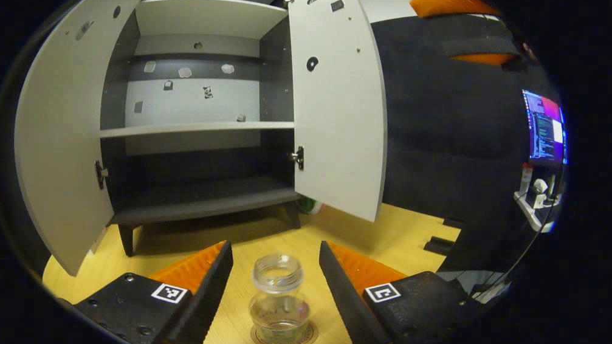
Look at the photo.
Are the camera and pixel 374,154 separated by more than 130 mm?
yes
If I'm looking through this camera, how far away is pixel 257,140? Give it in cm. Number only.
68.0
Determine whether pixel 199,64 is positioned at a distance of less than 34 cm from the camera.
no
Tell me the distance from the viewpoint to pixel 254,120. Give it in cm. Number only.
67.4
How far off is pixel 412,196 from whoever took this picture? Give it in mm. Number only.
826
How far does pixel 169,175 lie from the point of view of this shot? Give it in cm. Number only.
51.7
